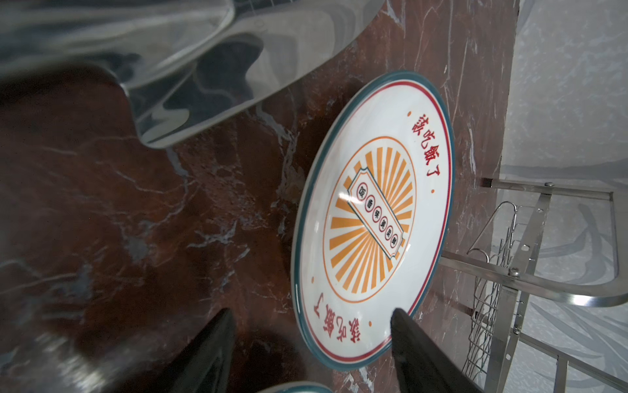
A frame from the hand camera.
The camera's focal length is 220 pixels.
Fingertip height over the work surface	38 mm
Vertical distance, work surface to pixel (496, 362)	80 mm
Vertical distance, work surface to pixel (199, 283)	0 mm
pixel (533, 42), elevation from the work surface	19 mm
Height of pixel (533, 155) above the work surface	44 mm
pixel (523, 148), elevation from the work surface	28 mm
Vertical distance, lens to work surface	100 mm
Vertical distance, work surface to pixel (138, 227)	0 mm
